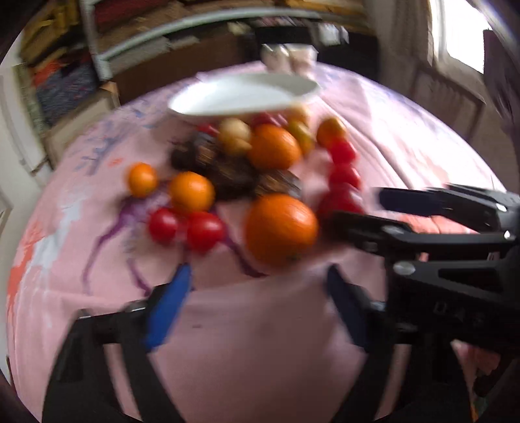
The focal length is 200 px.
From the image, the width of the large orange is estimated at 4.4 centimetres.
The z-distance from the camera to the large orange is 10.6 centimetres.
